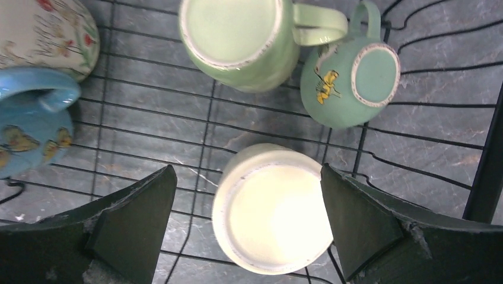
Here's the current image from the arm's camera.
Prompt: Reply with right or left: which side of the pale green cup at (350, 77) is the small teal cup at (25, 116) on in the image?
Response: left

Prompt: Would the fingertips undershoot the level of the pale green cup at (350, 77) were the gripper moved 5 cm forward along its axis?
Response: yes

